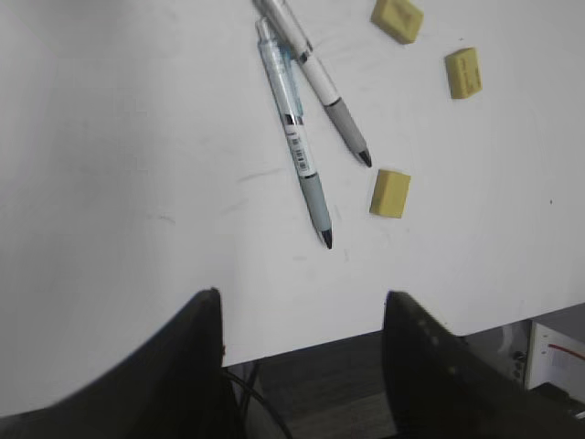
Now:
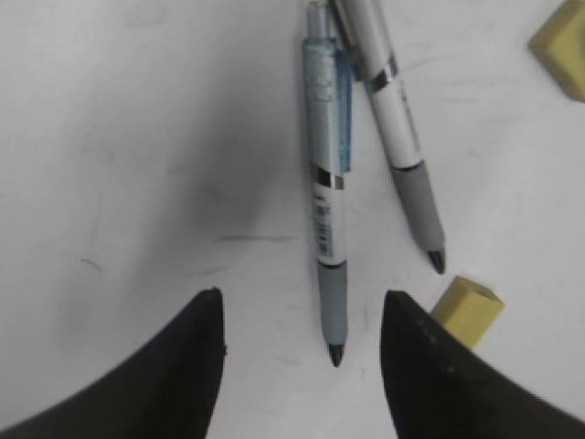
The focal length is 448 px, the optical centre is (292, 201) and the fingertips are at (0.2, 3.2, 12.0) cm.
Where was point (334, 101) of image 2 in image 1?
[284, 72]
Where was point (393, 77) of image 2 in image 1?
[311, 52]
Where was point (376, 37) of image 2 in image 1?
[296, 33]
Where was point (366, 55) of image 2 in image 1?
[293, 44]
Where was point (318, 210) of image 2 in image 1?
[292, 142]
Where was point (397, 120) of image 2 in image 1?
[320, 75]
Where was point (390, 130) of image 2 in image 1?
[317, 83]
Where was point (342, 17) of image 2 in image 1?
[275, 25]
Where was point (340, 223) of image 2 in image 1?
[307, 146]
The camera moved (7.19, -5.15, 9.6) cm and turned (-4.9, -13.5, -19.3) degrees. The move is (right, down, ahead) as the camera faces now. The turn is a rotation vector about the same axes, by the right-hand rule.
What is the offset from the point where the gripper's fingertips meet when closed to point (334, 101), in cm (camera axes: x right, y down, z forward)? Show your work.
Match in image 1: (284, 72)
Lens distortion: small
With the camera's turn undone = (284, 72) rotated by (4.9, 13.5, 19.3) degrees = (444, 48)
Parallax in x = 444 - 334 = 110 px
Pixels from centre = 444 - 292 = 152 px
Depth = (focal length * move right - pixels from centre * move ahead) / parallax = (448 * 7.19 - 152 * 9.6) / 110 = (3221.12 - 1459.2) / 110 = 1761.92 / 110 = 16.0 cm
Right of the camera = (x - centre x) * depth / focal length = (334 - 292) * 16.0 / 448 = 1.5 cm
Down from the camera = (y - centre y) * depth / focal length = (101 - 201) * 16.0 / 448 = -3.6 cm
From the fingertips = (right, down, depth) - fingertips = (1.5, -3.6, 16.0) - (0.2, 3.2, 12.0) = (1.3, -6.8, 4.0) cm
Between the fingers? no
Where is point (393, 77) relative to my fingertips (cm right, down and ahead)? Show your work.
Match in image 1: (311, 52)
Lens distortion: small
With the camera's turn undone = (311, 52) rotated by (4.9, 13.5, 19.3) degrees = (481, 34)
Parallax in x = 481 - 393 = 88 px
Pixels from centre = 481 - 292 = 189 px
Depth = (focal length * move right - pixels from centre * move ahead) / parallax = (448 * 7.19 - 189 * 9.6) / 88 = (3221.12 - 1814.4) / 88 = 1406.72 / 88 = 16.0 cm
Right of the camera = (x - centre x) * depth / focal length = (393 - 292) * 16.0 / 448 = 3.6 cm
Down from the camera = (y - centre y) * depth / focal length = (77 - 201) * 16.0 / 448 = -4.4 cm
From the fingertips = (right, down, depth) - fingertips = (3.6, -4.4, 16.0) - (0.2, 3.2, 12.0) = (3.4, -7.6, 4.0) cm
Between the fingers? no
